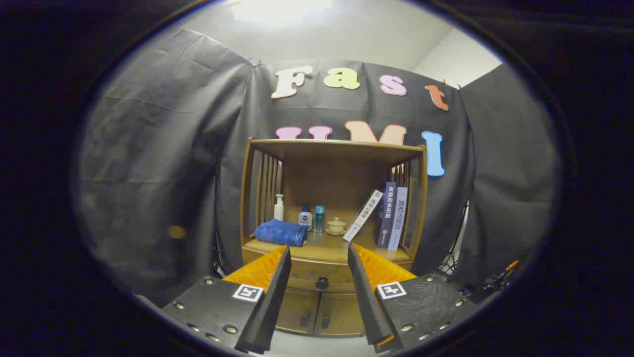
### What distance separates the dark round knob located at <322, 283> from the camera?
37.0 cm.

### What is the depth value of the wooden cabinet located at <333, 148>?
52.6 cm.

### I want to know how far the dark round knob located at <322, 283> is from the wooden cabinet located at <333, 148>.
47.5 cm.

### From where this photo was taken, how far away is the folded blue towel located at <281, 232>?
51.7 cm.

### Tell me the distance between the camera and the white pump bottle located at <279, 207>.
70.4 cm.

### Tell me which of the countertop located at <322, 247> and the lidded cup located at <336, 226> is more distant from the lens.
The lidded cup.

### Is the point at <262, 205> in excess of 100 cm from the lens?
No.

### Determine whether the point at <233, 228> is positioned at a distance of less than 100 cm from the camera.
Yes.

